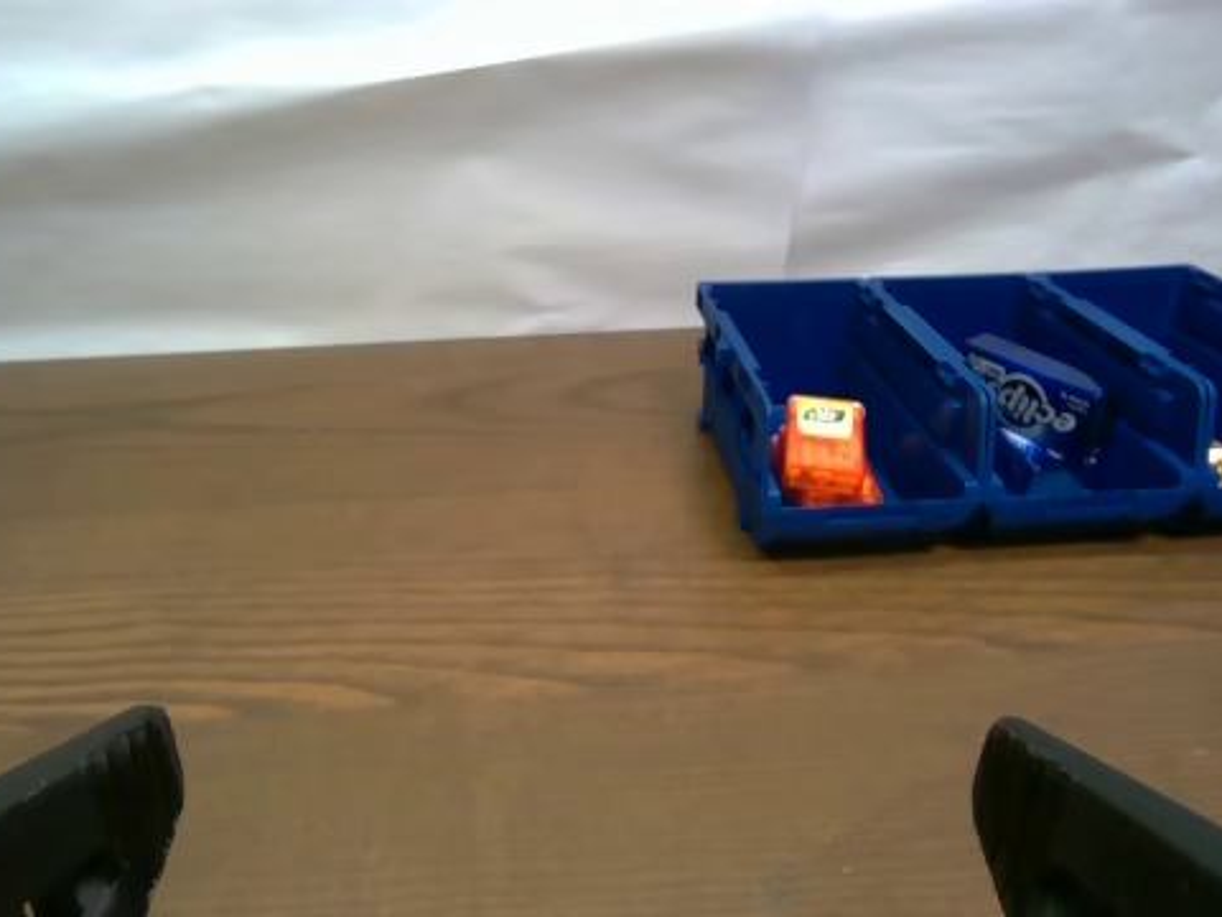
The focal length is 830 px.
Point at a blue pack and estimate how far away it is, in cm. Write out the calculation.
Position in the image: (1050, 396)
Edge pixels: (1011, 432), (1048, 356)
Size in the image = √((1048 - 1011)² + (432 - 356)²) = 85 px
Actual size ≈ 4.2 cm
Depth = focal length × actual size / size in the image = 830 × 4.2 / 85 = 41.0 cm
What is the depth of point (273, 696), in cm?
32.4
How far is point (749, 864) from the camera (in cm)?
26.1
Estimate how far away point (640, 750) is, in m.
0.300
